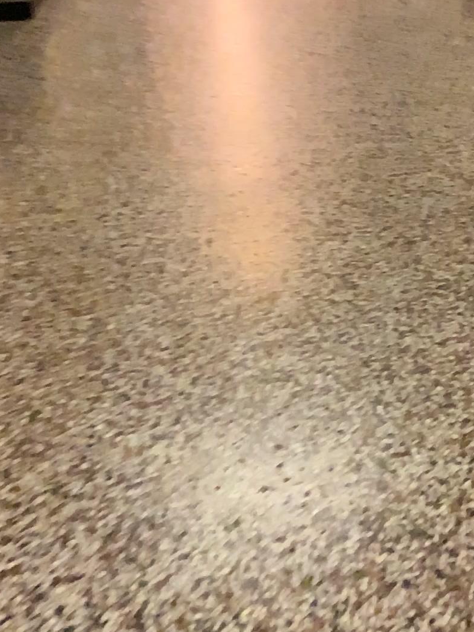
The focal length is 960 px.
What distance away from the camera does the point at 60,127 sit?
12.7 ft

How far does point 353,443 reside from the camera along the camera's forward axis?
213 cm

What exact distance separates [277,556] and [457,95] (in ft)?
9.25

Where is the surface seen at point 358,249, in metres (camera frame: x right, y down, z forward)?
(0.37, -0.20, 2.91)

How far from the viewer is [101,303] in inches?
105

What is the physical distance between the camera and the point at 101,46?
4796mm

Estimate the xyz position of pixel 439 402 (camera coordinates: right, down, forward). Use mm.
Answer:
(474, 203, 2252)

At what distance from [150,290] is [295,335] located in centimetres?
47

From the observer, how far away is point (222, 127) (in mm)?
3836

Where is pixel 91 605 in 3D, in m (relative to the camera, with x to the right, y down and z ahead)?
(-0.25, 0.51, 1.77)

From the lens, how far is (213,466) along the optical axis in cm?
208

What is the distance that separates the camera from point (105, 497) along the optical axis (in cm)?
201

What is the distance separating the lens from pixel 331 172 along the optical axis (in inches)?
135

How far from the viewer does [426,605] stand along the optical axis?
1737 millimetres

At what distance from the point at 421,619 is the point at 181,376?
0.89m
